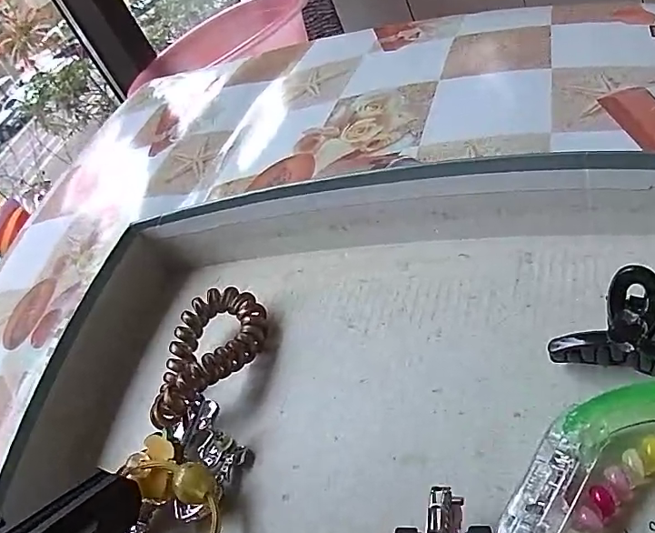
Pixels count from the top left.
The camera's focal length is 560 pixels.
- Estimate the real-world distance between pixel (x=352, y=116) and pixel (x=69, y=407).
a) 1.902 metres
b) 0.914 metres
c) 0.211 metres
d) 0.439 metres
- c) 0.211 metres
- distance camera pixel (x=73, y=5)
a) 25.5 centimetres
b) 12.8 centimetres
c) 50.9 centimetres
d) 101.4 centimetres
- d) 101.4 centimetres
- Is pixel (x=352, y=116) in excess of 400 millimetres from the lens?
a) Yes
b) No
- b) No
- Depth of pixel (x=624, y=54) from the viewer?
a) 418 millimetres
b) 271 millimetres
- b) 271 millimetres
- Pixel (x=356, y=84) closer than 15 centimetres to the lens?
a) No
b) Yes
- a) No
